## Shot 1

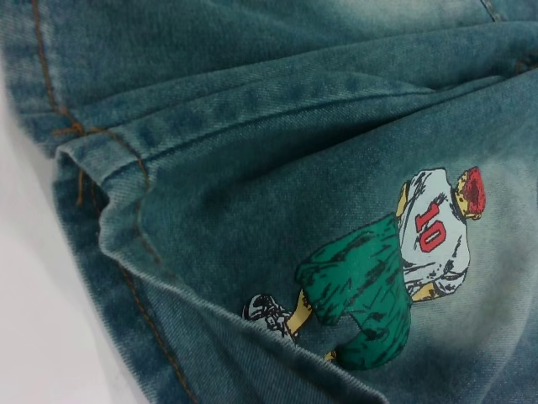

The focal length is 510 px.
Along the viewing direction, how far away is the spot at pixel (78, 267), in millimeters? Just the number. 169
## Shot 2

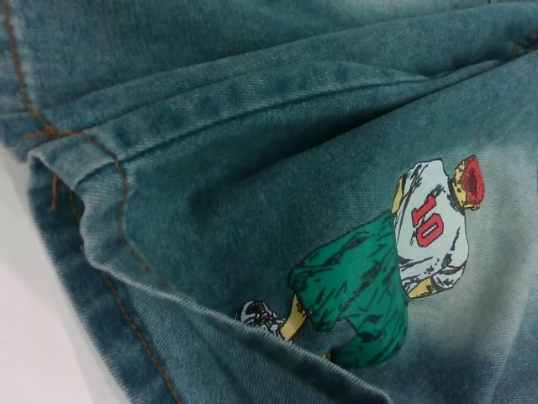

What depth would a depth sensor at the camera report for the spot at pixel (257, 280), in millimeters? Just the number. 179
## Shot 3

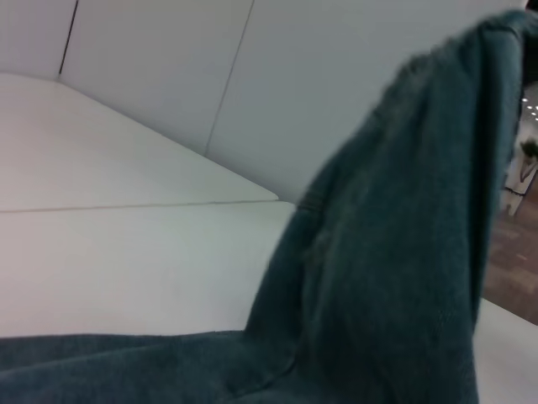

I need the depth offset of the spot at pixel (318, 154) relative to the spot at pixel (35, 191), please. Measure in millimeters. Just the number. 299
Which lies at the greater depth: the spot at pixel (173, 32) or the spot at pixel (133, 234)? spot at pixel (173, 32)
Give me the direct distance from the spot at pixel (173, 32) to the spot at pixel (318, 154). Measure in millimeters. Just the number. 350
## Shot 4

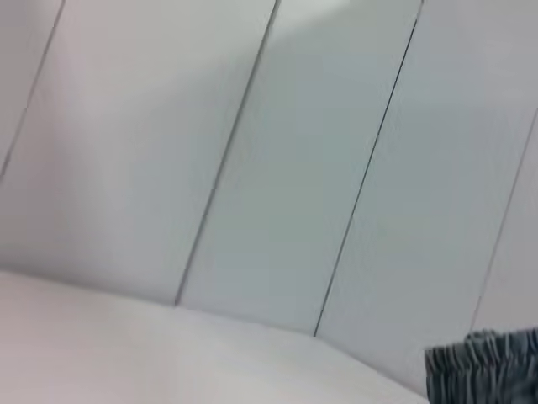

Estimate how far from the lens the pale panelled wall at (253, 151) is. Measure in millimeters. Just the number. 1063
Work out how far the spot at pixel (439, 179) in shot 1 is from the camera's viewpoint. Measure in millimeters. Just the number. 242
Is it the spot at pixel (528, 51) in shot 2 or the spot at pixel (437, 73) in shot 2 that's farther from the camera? spot at pixel (528, 51) in shot 2
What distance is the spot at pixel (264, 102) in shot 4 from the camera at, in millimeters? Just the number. 1056
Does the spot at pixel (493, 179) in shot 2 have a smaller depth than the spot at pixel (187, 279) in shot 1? no
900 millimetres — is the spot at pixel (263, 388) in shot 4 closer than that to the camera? yes
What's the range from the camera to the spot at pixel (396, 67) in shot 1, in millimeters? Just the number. 232
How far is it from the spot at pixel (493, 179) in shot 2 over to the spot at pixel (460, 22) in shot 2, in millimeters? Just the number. 79
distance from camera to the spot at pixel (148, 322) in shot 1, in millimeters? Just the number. 170
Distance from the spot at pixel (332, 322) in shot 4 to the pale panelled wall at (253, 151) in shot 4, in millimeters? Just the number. 467
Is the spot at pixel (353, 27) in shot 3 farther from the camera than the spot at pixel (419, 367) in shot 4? no
